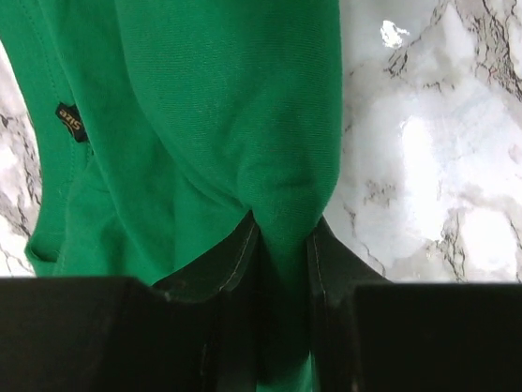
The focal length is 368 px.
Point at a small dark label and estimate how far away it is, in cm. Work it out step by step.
Pixel: (71, 122)
Endpoints: (62, 103), (81, 142)
Apparent size = sqrt((81 - 62)^2 + (142 - 103)^2) = 43 px
Real size ≈ 2.0 cm
Depth = focal length * real size / apparent size = 368 * 2.0 / 43 = 17.1 cm
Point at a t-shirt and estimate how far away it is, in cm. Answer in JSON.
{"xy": [216, 83], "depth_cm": 12.0}
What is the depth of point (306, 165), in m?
0.118
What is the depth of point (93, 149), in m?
0.154
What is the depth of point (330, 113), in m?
0.124
